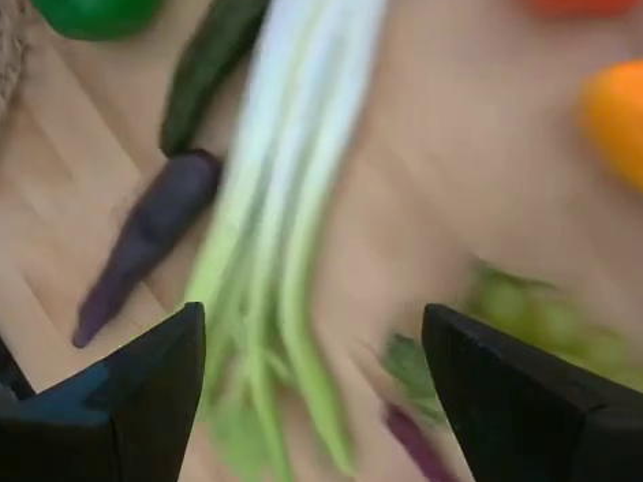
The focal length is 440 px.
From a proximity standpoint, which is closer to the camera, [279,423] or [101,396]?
[101,396]

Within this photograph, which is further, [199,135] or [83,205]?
[83,205]

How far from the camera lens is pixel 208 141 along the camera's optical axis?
0.27 metres

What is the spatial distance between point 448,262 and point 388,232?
36 mm

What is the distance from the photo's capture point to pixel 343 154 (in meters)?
0.26

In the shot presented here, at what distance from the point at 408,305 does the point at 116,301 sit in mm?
192

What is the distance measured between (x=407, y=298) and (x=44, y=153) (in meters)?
0.27

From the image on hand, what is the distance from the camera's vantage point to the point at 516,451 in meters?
0.07

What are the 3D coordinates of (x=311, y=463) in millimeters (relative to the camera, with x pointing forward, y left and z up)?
(280, 7, -142)

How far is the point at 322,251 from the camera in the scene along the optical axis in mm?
264

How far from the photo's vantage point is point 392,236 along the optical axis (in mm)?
254

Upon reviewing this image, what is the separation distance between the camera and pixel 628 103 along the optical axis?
18.7 cm

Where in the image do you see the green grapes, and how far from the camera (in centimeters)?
(530, 317), 20.3 centimeters

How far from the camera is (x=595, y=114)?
0.643ft

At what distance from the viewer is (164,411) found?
0.241 feet

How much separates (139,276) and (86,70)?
14.7cm

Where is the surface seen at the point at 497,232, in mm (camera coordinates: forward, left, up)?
(242, -92, 4)

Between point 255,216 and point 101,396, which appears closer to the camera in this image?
point 101,396

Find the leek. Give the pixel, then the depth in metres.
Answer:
(283, 200), 0.238 metres
